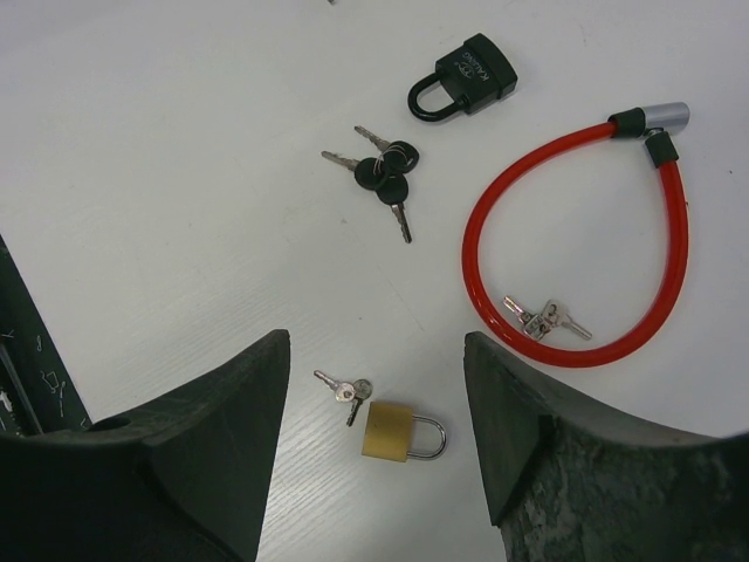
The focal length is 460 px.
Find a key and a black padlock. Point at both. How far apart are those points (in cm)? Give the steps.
Key: at (399, 155), depth ≈ 37.4 cm
Black padlock: at (476, 75), depth ≈ 37.7 cm
Gap across the image ≈ 9.3 cm
Depth gap = 37.7 - 37.4 = 0.3 cm
Straight-line distance = √(gap across the image² + depth gap²) = √(9.3² + 0.3²) = 9.3 cm
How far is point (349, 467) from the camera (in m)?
0.319
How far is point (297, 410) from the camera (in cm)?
33.0
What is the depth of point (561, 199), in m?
0.374
